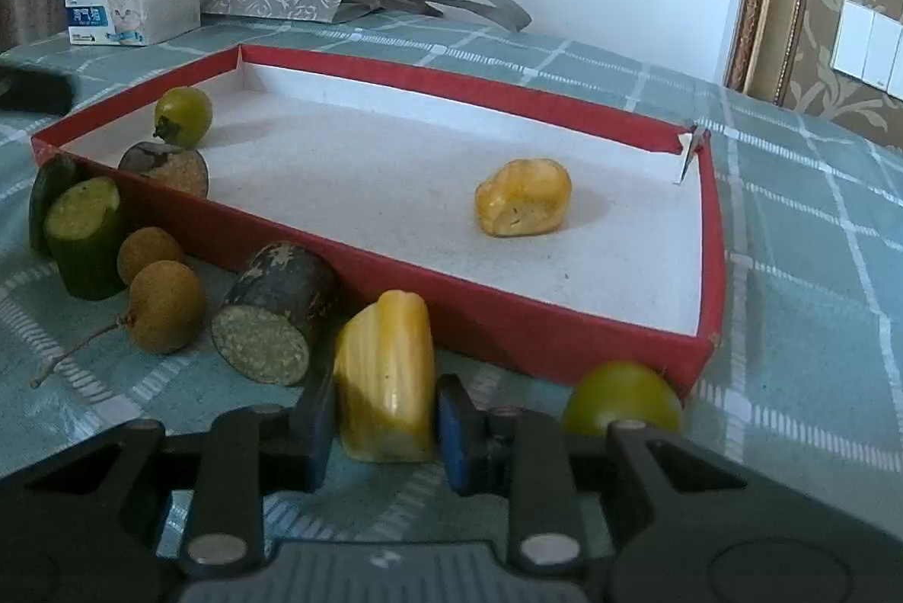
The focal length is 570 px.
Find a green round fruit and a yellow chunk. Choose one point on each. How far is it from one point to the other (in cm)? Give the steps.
Green round fruit: pixel (614, 392), depth ≈ 14.1 cm
Yellow chunk: pixel (385, 348), depth ≈ 13.3 cm
Difference across the image ≈ 6.3 cm
Depth difference = 14.1 - 13.3 = 0.8 cm
Straight-line distance = √(difference across the image² + depth difference²) = √(6.3² + 0.8²) = 6.4 cm
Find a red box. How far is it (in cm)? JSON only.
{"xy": [622, 254], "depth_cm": 24.2}
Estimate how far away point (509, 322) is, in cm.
17.1
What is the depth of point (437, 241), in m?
0.247
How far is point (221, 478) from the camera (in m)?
0.073
